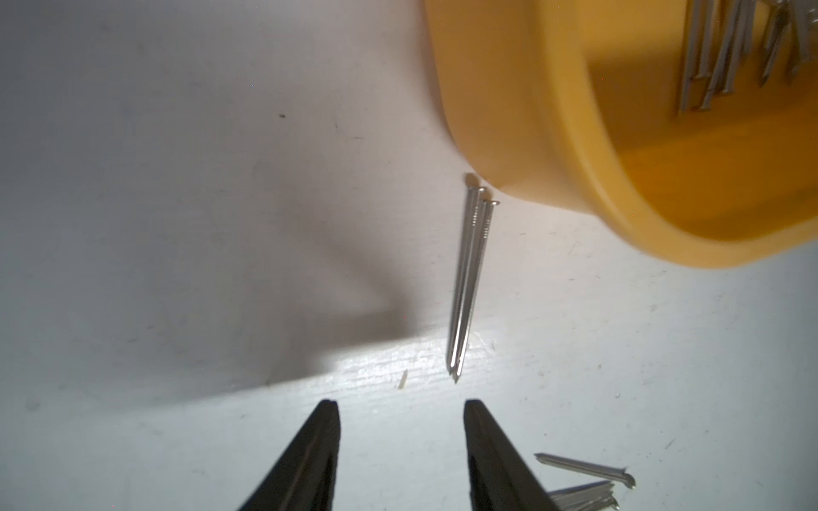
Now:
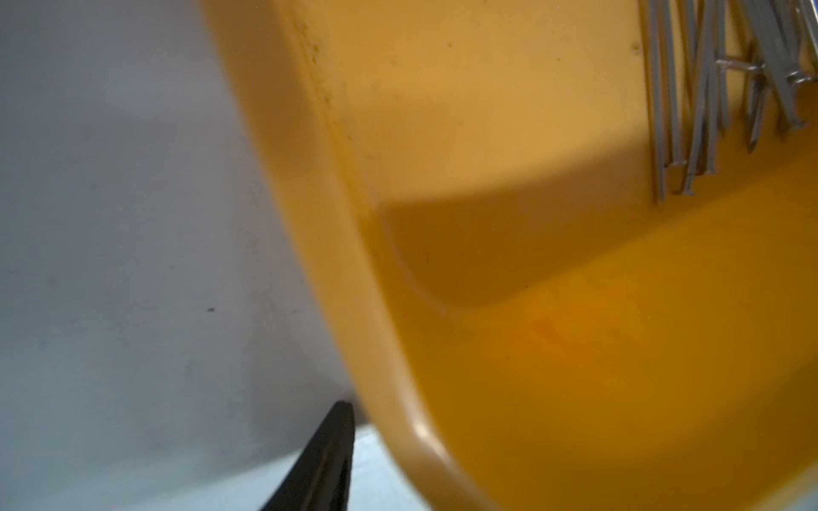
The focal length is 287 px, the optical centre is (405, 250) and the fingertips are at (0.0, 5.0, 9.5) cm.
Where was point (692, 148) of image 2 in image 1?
[716, 65]
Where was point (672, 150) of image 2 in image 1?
[699, 64]
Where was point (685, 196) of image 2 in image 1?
[702, 112]
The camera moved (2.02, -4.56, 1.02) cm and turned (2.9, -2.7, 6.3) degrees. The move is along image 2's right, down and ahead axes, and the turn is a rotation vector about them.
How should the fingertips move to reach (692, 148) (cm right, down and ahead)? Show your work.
In image 1: (716, 65)
Lens distortion: small
Without the rotation = (716, 65) rotated by (-2.9, 2.7, -6.3) degrees = (713, 42)
Shift in y = 42 − 148 = -106 px
Pixels from centre = 42 − 250 = -208 px
Depth = (focal length × move down − pixels from centre × move ahead) ÷ shift = (287 × (-4.56) − (-208) × 1.02) ÷ (-106) = (-1308.72 − (-212.16)) ÷ (-106) = -1096.56 ÷ (-106) = 10.3 cm
Right of the camera ≈ 10.4 cm
Down from the camera ≈ -3.5 cm
Offset = (right, down, depth) − fingertips = (10.4, -3.5, 10.3) − (0.0, 5.0, 9.5) = (10.4, -8.5, 0.8) cm
Between the fingers? no
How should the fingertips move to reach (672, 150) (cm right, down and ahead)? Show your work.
In image 1: (699, 64)
Lens distortion: small
Without the rotation = (699, 64) rotated by (-2.9, 2.7, -6.3) degrees = (695, 44)
Shift in y = 44 − 150 = -106 px
Pixels from centre = 44 − 250 = -206 px
Depth = (focal length × move down − pixels from centre × move ahead) ÷ shift = (287 × (-4.56) − (-206) × 1.02) ÷ (-106) = (-1308.72 − (-210.12)) ÷ (-106) = -1098.6 ÷ (-106) = 10.4 cm
Right of the camera ≈ 9.7 cm
Down from the camera ≈ -3.4 cm
Offset = (right, down, depth) − fingertips = (9.7, -3.4, 10.4) − (0.0, 5.0, 9.5) = (9.7, -8.4, 0.9) cm
Between the fingers? no
